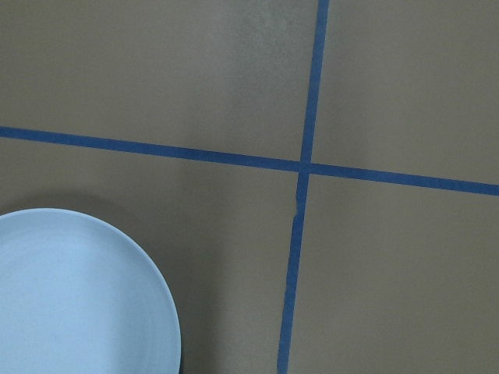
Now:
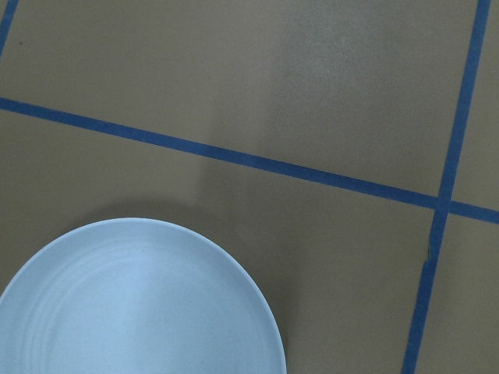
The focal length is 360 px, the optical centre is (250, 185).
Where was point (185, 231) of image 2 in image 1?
[81, 215]
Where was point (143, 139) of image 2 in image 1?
[39, 139]
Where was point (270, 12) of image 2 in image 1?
[143, 15]
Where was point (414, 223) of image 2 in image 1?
[283, 185]
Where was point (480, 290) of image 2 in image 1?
[341, 233]
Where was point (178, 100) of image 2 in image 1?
[67, 100]
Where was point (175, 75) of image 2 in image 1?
[61, 78]
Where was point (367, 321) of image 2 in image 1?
[252, 272]
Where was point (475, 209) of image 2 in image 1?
[331, 168]
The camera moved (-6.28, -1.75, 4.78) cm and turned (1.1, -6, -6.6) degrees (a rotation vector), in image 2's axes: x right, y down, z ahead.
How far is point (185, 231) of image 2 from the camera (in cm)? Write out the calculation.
Same point in image 1: (81, 215)
Lens distortion: small
Corrected for the turn = (81, 215) rotated by (-1.1, 6, 6.6) degrees = (122, 204)
Shift in x = 122 - 185 = -63 px
Pixels from centre = 122 - 250 = -128 px
Depth = (focal length * move right - pixels from centre * move ahead) / shift = (360 * (-6.28) - (-128) * 4.78) / (-63) = (-2260.8 - (-611.84)) / (-63) = -1648.96 / (-63) = 26.2 cm
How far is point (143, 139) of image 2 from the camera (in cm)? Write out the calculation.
Same point in image 1: (39, 139)
Lens distortion: small
Corrected for the turn = (39, 139) rotated by (-1.1, 6, 6.6) degrees = (93, 128)
Shift in x = 93 - 143 = -50 px
Pixels from centre = 93 - 250 = -157 px
Depth = (focal length * move right - pixels from centre * move ahead) / shift = (360 * (-6.28) - (-157) * 4.78) / (-50) = (-2260.8 - (-750.46)) / (-50) = -1510.34 / (-50) = 30.2 cm
